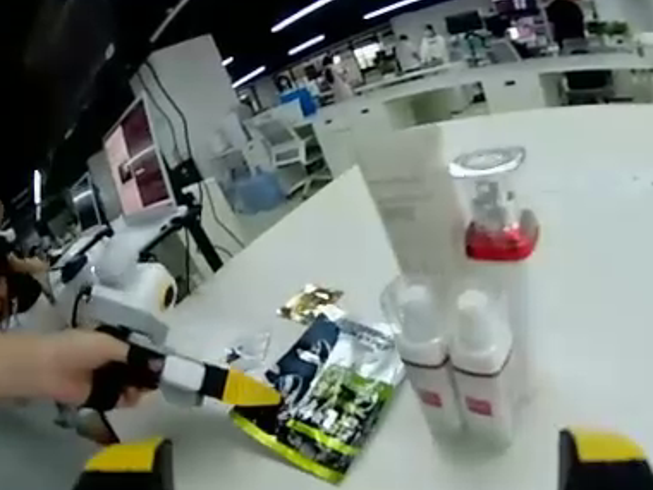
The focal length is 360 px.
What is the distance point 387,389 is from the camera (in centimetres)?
26.0

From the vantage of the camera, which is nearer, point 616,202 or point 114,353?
point 114,353

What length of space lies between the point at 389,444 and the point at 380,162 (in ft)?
0.62

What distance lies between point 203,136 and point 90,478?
181.56 inches

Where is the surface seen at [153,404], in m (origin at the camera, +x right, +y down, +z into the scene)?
(-0.219, 0.189, 0.377)

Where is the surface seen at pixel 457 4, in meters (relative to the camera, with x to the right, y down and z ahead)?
(1.711, -3.453, 4.005)

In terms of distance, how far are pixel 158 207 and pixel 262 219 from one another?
2895 millimetres

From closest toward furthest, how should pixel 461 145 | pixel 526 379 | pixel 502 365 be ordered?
pixel 502 365 < pixel 526 379 < pixel 461 145

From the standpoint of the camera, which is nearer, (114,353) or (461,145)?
(114,353)

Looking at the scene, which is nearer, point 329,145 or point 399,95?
point 399,95

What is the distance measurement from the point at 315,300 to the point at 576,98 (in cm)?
312.5

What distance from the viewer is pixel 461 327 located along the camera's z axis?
15.4 centimetres

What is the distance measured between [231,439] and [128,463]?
0.23 m

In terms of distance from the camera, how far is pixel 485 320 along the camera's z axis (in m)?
0.15

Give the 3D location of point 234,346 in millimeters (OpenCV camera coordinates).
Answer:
(-115, 122, 422)

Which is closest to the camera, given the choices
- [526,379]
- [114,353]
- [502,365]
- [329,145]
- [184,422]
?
[502,365]

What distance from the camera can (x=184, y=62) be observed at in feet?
13.54

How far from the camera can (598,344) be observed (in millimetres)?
208

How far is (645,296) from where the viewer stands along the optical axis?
21.7cm

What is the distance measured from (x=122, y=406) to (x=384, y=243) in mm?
385

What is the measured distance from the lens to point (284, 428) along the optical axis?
0.26 meters

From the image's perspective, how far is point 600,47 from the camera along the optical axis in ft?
7.53

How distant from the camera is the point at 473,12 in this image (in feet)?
12.42
